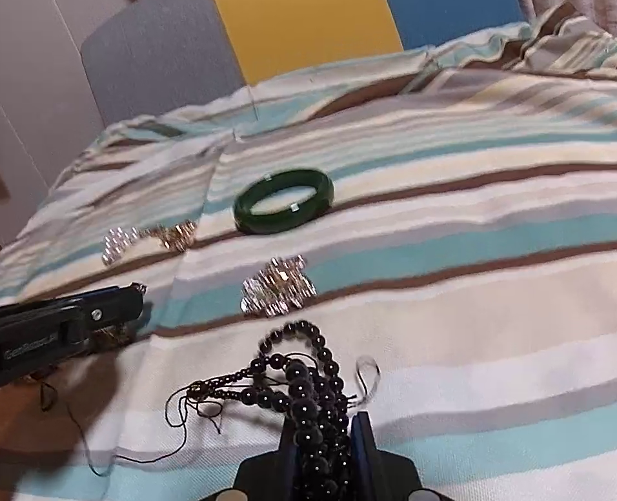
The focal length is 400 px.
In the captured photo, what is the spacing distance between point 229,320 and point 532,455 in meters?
0.152

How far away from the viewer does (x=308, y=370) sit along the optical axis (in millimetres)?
133

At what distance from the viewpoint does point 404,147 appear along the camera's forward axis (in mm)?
303

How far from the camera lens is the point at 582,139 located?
251 mm

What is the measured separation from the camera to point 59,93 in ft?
3.706

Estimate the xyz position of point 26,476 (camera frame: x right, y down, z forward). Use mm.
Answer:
(-152, 109, 144)

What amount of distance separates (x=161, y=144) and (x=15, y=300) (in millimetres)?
467

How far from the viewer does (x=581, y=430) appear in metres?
0.098

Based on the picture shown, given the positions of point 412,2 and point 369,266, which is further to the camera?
point 412,2

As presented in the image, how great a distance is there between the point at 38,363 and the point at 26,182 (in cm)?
160.8

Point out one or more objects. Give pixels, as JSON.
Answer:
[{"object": "black bead strand", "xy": [322, 412]}]

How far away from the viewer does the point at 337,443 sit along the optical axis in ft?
0.333

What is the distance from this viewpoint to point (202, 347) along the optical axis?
18.6 cm

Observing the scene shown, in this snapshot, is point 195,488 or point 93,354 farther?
point 93,354

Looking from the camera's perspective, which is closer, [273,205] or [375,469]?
[375,469]

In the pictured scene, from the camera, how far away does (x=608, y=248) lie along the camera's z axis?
159 mm

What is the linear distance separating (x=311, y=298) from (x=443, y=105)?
0.864ft

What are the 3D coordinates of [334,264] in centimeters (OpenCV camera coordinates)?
(1.4, 0.7, 20.9)
